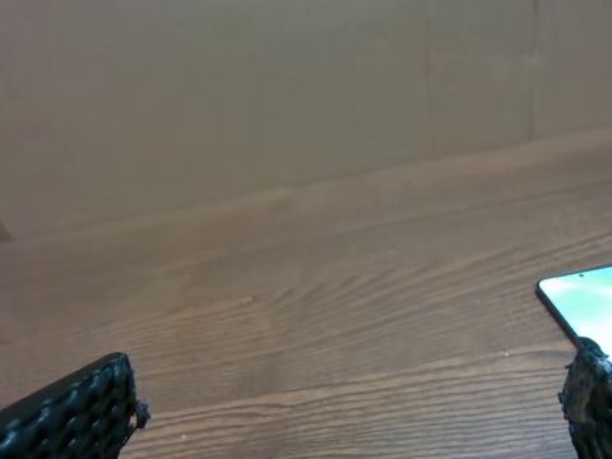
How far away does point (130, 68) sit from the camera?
54.3 centimetres

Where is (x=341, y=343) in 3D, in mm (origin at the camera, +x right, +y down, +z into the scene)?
(28, 91, 328)

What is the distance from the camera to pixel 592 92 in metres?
0.55

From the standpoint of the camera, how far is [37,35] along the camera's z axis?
0.53m

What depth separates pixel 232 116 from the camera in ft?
1.88

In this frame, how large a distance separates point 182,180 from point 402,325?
41.2cm

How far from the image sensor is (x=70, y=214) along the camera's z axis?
2.109ft

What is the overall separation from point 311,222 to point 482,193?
0.21m

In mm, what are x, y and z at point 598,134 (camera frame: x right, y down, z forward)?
(410, -133, 546)

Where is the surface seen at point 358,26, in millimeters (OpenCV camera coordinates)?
(68, -257, 519)

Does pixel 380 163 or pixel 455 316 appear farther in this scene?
pixel 380 163

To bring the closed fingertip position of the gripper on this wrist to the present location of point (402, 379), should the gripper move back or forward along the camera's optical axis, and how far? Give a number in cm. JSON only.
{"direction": "forward", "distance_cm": 19.0}

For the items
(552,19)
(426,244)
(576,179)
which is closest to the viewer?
(426,244)

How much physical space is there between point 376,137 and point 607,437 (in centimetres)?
54.3

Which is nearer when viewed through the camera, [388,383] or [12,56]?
[388,383]

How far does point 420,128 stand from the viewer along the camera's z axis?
578 millimetres

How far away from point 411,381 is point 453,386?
0.093ft

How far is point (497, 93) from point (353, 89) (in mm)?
201

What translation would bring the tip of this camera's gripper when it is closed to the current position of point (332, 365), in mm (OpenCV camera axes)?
(14, 68, 216)

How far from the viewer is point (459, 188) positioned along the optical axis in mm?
502

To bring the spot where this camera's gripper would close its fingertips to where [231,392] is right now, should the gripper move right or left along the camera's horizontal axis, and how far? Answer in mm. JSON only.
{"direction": "left", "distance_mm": 62}

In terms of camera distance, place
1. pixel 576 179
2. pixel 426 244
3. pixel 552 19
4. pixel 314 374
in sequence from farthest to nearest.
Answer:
pixel 552 19 > pixel 576 179 > pixel 426 244 > pixel 314 374

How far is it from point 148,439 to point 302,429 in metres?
0.11

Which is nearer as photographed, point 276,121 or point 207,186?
point 276,121

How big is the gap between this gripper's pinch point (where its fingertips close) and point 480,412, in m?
0.20

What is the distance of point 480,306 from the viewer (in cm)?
32.5

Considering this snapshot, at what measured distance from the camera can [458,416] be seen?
0.821ft
